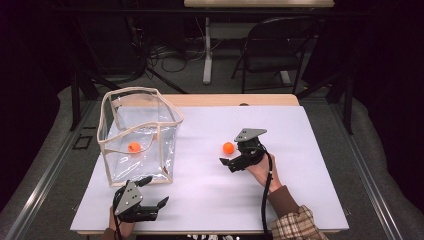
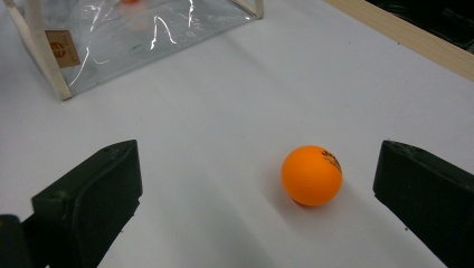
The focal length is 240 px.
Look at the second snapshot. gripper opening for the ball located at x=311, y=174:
3.8 centimetres.
